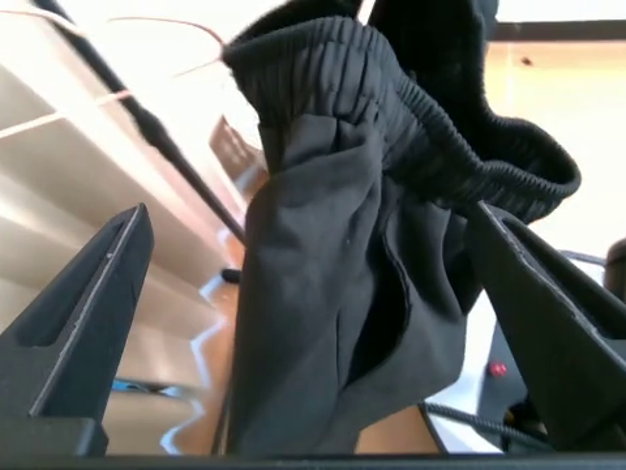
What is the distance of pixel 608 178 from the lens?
127.3cm

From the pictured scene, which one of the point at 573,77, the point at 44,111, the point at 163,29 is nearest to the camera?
the point at 44,111

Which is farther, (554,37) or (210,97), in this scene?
(554,37)

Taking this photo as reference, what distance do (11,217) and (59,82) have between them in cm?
22.7

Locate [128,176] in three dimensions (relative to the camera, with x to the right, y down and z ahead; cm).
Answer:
(-37.7, -11.9, 84.0)

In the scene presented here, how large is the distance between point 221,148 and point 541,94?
1058 mm

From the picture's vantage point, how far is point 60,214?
68.8 centimetres

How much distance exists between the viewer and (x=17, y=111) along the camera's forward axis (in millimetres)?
593

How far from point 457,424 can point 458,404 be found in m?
0.04

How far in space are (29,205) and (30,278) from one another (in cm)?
12.0

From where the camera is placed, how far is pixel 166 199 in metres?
0.98

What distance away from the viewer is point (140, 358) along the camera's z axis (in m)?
0.95

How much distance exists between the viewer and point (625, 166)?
1.28 m

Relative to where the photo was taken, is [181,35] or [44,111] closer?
[44,111]

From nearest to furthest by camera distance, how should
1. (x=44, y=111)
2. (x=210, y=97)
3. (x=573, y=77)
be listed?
1. (x=44, y=111)
2. (x=210, y=97)
3. (x=573, y=77)

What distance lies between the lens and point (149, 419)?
1041mm

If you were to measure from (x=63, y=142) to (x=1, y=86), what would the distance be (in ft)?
0.42

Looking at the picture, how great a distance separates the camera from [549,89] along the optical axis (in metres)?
1.44

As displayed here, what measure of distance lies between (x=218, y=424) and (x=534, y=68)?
60.52 inches

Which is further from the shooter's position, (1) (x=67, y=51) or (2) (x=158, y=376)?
(2) (x=158, y=376)

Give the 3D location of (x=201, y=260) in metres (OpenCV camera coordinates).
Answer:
(-0.313, 0.071, 1.166)

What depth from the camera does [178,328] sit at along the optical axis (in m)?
1.09

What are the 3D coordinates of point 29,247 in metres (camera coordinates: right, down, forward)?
(-0.453, 0.020, 0.641)
